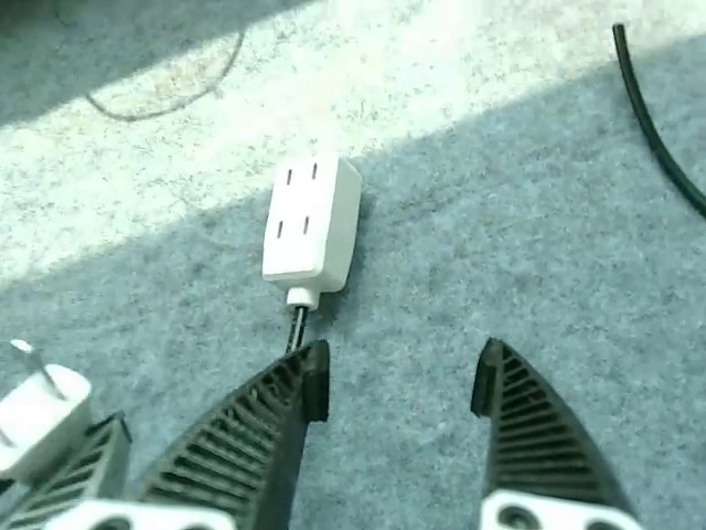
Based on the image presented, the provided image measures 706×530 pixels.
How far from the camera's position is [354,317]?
0.603ft

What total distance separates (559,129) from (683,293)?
0.08 m

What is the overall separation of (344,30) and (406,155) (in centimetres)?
8.0

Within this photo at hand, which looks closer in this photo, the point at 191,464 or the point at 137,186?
the point at 191,464

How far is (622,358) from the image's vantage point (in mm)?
163

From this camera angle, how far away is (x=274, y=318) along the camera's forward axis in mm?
189

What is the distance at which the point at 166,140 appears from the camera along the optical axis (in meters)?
0.23

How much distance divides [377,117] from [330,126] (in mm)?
21

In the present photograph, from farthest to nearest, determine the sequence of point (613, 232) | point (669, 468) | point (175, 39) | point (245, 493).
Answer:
point (175, 39) > point (613, 232) > point (669, 468) > point (245, 493)

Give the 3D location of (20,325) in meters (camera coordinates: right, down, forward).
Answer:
(-0.143, 0.025, 0.207)

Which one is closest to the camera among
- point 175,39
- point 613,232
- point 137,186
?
point 613,232

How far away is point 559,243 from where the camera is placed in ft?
0.59

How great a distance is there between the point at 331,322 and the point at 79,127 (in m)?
0.17

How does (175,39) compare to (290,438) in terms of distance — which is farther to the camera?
(175,39)

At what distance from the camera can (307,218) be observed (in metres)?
0.18

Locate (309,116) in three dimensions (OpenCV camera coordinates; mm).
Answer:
(-25, -67, 224)

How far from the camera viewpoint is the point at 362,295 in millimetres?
187

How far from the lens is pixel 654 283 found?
0.17 metres

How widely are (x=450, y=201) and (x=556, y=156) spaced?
0.147ft

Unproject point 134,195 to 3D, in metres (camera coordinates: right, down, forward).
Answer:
(-0.103, -0.031, 0.223)

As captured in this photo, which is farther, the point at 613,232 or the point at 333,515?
the point at 613,232

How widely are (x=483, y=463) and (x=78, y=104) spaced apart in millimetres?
251

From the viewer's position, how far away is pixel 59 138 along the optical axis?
24.5 centimetres
